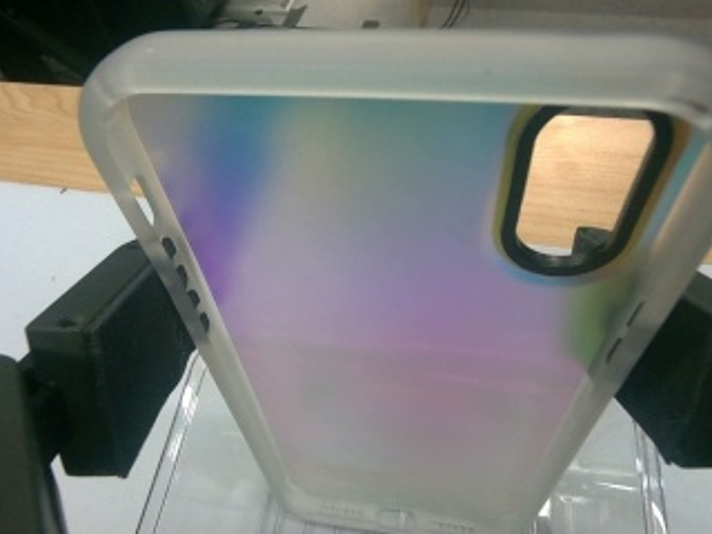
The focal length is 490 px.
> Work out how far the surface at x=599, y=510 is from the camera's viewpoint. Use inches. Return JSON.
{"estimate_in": 5.9}
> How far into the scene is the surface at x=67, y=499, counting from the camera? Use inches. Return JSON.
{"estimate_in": 6.7}
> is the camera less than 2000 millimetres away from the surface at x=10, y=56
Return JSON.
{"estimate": true}
